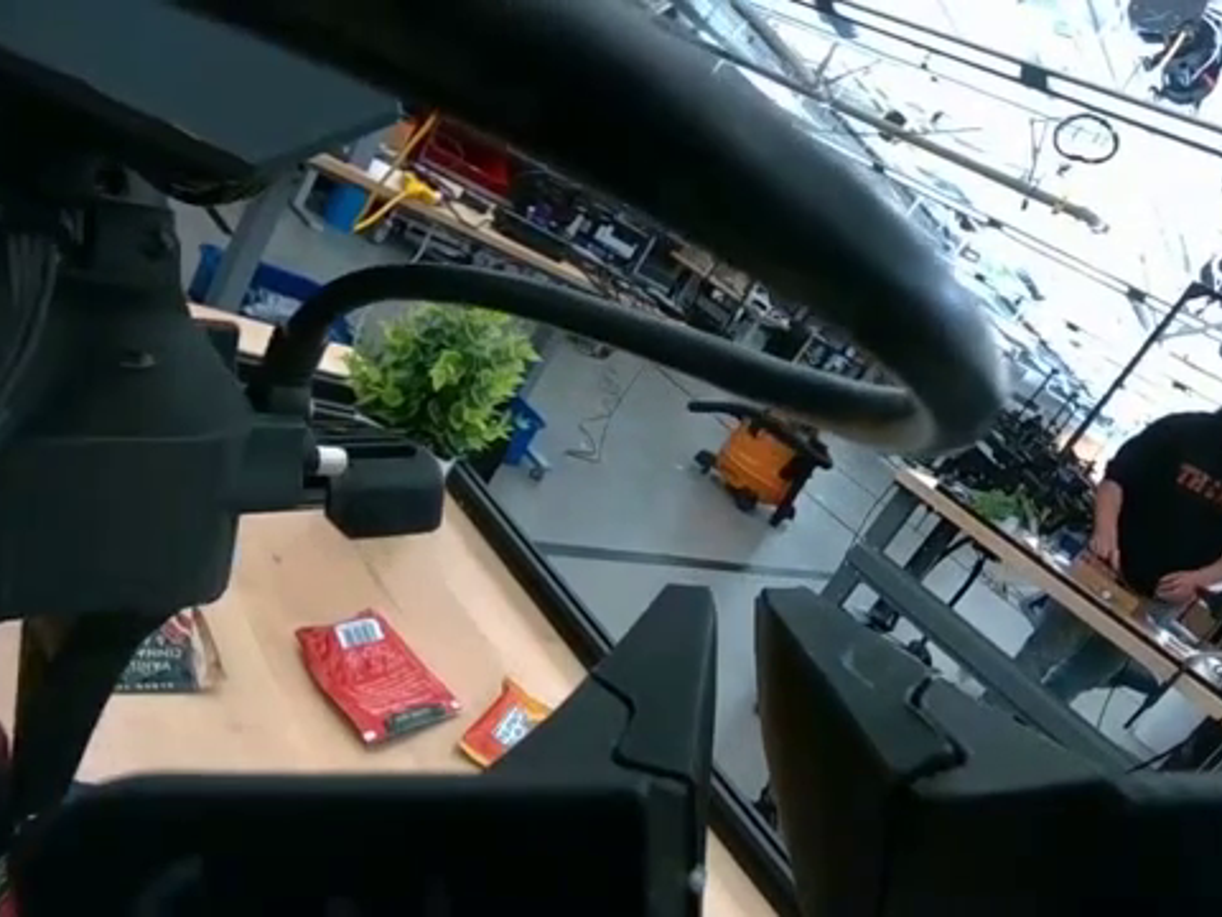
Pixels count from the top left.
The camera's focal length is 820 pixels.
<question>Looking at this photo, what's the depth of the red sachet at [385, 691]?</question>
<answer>0.403 m</answer>
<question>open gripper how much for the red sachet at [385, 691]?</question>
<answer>0.066 m</answer>
